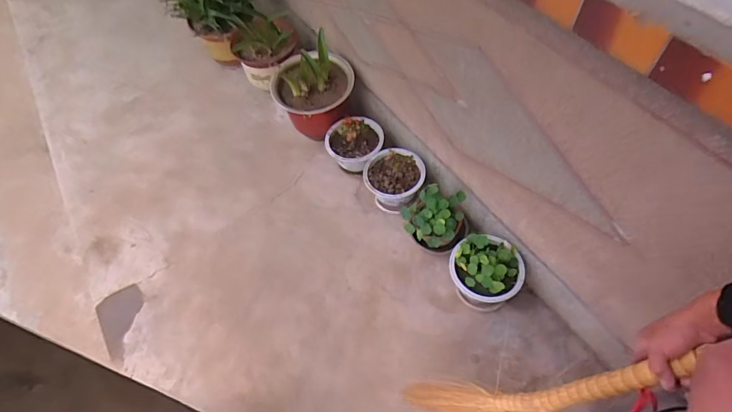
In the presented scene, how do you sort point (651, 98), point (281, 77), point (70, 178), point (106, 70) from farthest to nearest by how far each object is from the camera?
1. point (106, 70)
2. point (70, 178)
3. point (281, 77)
4. point (651, 98)

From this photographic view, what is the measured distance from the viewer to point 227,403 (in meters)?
1.277

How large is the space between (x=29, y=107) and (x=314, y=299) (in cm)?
182.4

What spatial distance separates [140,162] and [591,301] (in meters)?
1.698

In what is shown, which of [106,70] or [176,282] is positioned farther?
[106,70]

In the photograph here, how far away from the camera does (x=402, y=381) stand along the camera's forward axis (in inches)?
49.83

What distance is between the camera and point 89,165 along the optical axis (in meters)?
1.753

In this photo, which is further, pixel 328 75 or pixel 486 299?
pixel 328 75

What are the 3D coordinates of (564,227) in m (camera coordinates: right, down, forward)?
(0.520, 0.057, 1.113)

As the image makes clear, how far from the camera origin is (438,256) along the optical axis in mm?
1451

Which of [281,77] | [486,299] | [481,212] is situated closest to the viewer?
[486,299]

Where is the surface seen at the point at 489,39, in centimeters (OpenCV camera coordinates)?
(28.5, -38.5, 97.9)

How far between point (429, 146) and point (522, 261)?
1.664 feet

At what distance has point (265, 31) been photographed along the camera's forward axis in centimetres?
175.3

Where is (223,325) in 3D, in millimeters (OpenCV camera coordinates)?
(-466, 391, 1389)

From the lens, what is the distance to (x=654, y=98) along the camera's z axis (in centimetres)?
74.9

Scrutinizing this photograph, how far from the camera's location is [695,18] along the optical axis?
2.065 feet

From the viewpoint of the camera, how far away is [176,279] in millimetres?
1477

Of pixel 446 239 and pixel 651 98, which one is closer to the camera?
pixel 651 98

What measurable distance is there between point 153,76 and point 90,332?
1.220m

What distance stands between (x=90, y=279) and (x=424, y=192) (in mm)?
1263

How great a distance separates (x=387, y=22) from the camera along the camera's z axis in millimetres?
1377

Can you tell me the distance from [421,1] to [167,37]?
4.712ft
